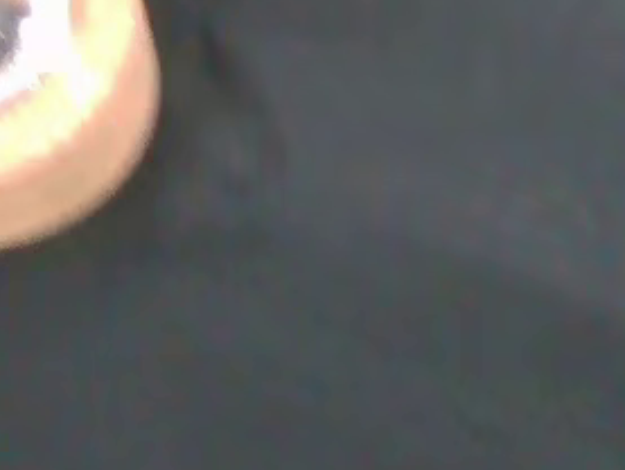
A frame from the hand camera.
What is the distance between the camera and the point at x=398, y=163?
Roughly 31.2 centimeters.

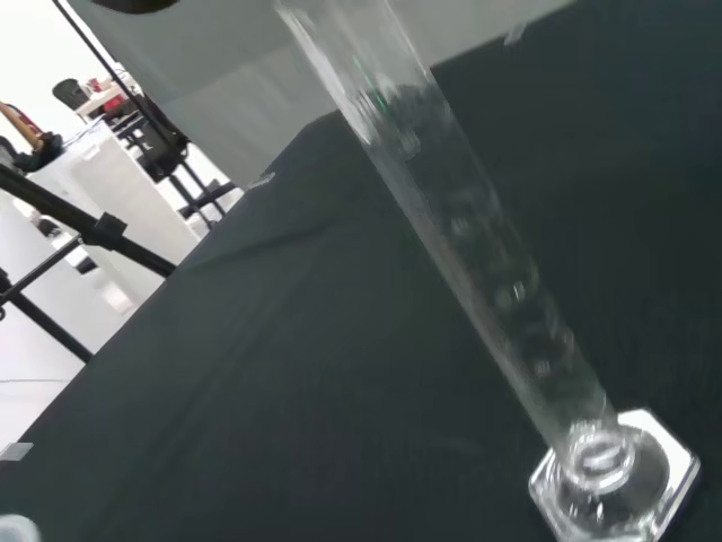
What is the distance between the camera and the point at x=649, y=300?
Roughly 33.5 centimeters.

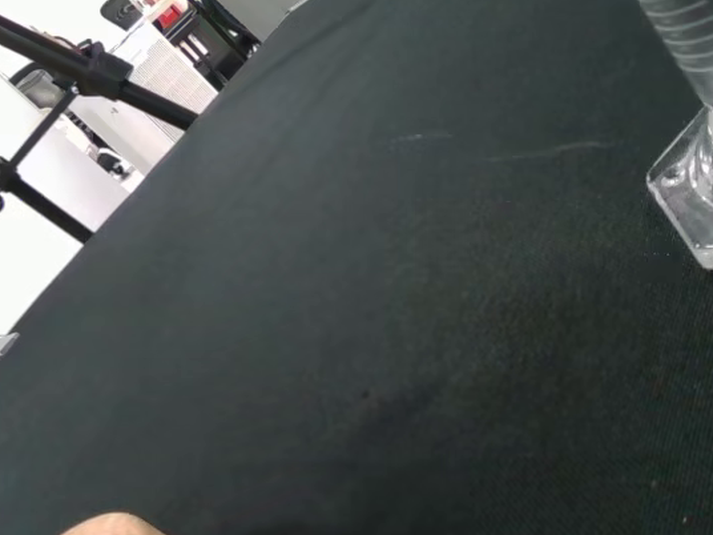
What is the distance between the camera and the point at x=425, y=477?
Roughly 15.7 centimeters.

